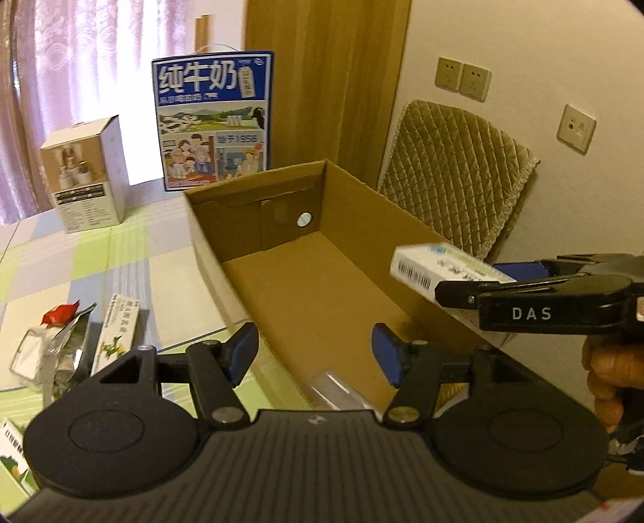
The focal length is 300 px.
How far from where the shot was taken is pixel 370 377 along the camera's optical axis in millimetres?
312

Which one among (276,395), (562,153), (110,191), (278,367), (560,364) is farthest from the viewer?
(560,364)

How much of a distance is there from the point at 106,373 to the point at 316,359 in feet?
0.900

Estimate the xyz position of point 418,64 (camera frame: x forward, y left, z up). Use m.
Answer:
(0.721, -0.297, 0.568)

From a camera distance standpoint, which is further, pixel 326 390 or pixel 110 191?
pixel 110 191

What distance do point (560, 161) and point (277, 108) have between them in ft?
2.245

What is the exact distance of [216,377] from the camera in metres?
0.076

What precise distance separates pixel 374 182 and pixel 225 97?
0.667 meters

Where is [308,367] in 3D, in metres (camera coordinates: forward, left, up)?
(0.315, 0.009, -0.120)

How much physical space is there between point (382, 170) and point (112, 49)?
1260mm

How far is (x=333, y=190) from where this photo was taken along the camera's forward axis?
1.418 feet

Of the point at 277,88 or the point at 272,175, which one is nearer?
the point at 272,175

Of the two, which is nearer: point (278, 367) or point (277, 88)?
point (278, 367)

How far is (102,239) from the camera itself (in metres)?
0.435

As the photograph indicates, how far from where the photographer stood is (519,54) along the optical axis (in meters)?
0.463

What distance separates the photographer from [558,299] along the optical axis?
10.3cm

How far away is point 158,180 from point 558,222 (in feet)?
3.067

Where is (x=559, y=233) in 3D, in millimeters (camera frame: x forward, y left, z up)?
(545, -573, 56)

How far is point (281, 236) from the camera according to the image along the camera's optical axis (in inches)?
18.05

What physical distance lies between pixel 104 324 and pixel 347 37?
80.6cm

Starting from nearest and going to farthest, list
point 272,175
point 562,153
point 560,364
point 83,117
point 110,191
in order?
point 272,175
point 110,191
point 562,153
point 560,364
point 83,117

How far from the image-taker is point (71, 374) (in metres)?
0.220

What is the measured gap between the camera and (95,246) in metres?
0.419
